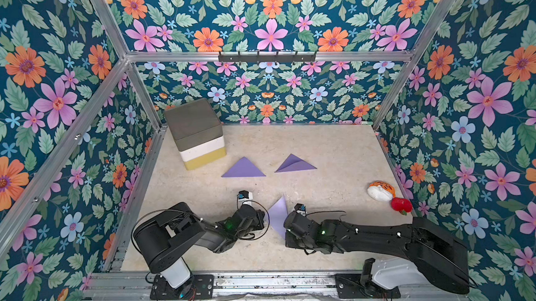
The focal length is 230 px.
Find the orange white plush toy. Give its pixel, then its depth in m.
(379, 190), 0.908 m
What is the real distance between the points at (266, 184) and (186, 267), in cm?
48.2
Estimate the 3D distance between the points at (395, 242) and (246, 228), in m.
0.420
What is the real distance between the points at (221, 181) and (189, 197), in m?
0.151
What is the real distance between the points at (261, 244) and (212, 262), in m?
0.190
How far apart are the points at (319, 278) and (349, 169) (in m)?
0.496
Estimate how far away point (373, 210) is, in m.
0.923
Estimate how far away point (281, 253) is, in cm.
82.3
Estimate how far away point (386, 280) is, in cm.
62.1
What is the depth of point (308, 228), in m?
0.656
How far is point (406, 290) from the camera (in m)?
0.746
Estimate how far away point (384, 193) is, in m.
0.903
